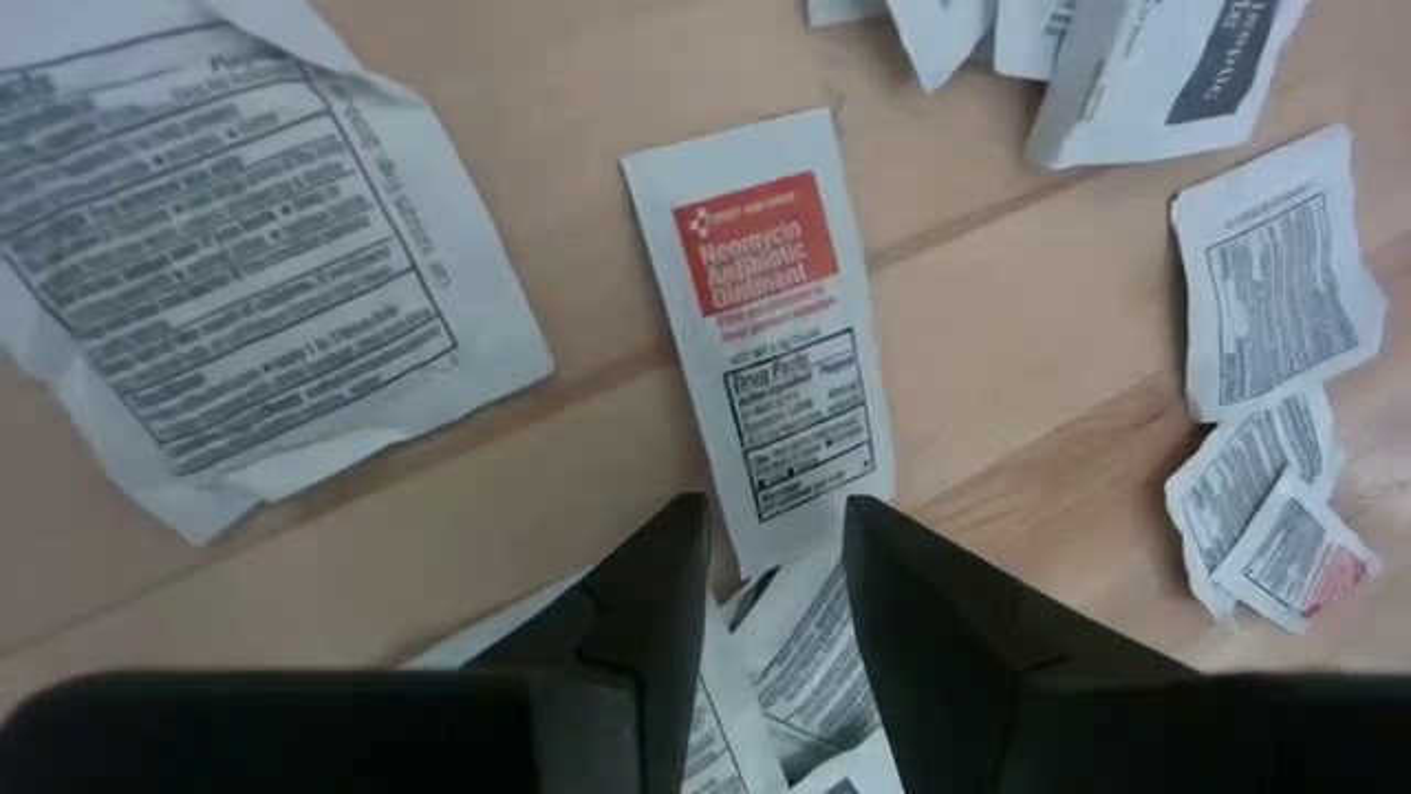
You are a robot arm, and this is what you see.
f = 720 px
**In pixel coordinates where y counts downward from the top row, which of the dark label at (1222, 78) or the red-marked packet at (741, 206) has the smaller y value?**
the dark label

**If a cursor moved straight across the picture from right to left, would it pass the red-marked packet at (741, 206) before the dark label at (1222, 78)?**
no

**If you reflected this image in a mirror held along its side edge, would the reflection show the red-marked packet at (741, 206) to the left or right of the dark label at (1222, 78)?**
right

